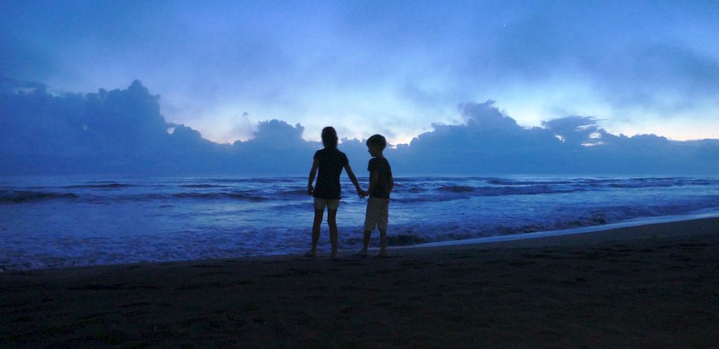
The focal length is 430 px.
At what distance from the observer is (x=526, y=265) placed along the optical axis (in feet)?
16.5

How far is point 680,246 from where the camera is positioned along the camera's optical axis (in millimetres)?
6145

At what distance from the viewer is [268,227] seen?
10211 mm

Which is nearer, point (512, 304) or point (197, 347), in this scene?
point (197, 347)

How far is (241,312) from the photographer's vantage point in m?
3.24

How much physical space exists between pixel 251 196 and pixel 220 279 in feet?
51.9

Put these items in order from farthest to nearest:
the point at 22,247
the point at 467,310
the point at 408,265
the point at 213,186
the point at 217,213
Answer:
the point at 213,186 > the point at 217,213 > the point at 22,247 > the point at 408,265 > the point at 467,310

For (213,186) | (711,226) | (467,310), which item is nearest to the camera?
(467,310)

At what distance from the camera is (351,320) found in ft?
9.88

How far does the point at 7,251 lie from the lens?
675cm

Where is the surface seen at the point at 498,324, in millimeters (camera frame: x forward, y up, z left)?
(2883, -1009, -936)

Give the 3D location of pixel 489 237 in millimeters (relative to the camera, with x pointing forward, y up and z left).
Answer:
(9938, -1470, -3013)

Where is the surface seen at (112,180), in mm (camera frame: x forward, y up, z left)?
(29922, -442, 17282)

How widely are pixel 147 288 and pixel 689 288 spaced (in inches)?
194

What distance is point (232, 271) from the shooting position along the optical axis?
505cm

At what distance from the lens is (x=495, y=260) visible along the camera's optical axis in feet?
17.9

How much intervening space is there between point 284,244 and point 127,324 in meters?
5.38

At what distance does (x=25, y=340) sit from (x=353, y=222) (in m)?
9.02

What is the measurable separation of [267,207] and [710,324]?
13912 mm

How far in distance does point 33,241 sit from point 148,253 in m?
2.37

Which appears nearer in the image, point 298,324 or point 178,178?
point 298,324

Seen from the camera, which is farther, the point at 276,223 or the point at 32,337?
the point at 276,223

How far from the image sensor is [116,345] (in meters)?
2.60
